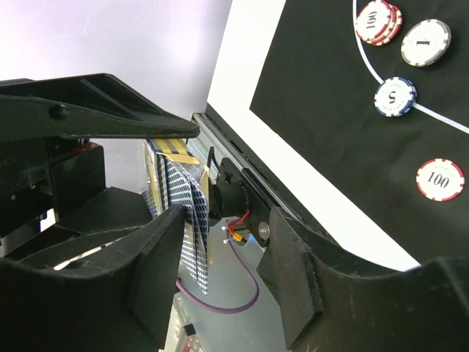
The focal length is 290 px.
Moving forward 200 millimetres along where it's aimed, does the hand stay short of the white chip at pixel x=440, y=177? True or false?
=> False
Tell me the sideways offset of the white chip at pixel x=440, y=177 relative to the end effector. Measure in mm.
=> Right: 199 millimetres
